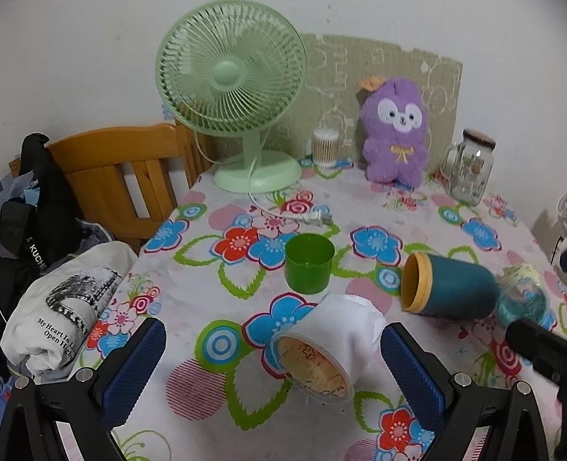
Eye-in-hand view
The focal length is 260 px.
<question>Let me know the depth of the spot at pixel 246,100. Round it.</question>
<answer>Approx. 13 in.</answer>
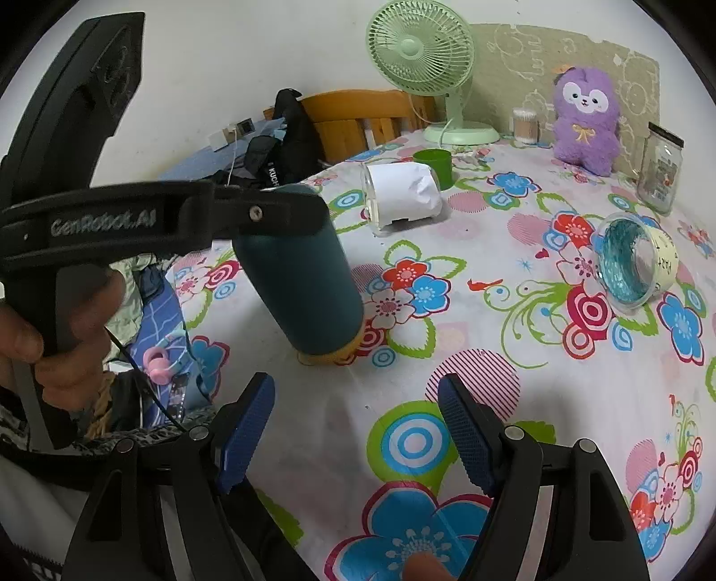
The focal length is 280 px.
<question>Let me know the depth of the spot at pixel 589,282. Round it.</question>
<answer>Approx. 7 in.</answer>
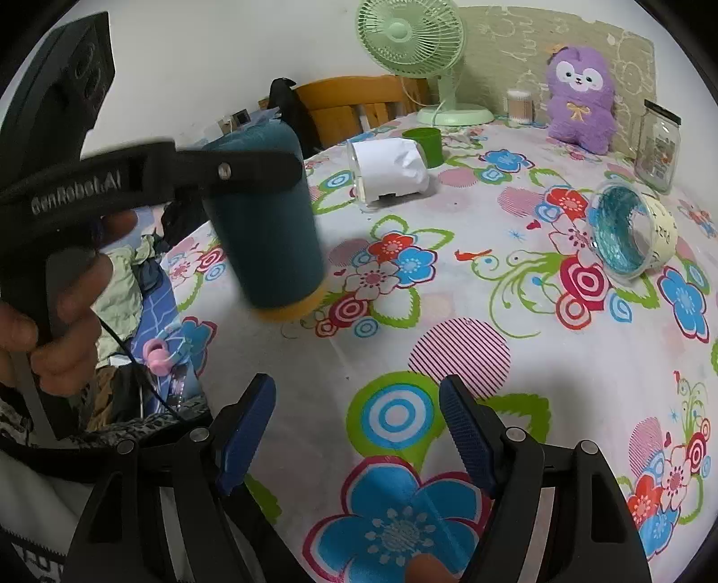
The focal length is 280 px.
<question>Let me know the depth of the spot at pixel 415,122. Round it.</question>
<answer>Approx. 19 in.</answer>
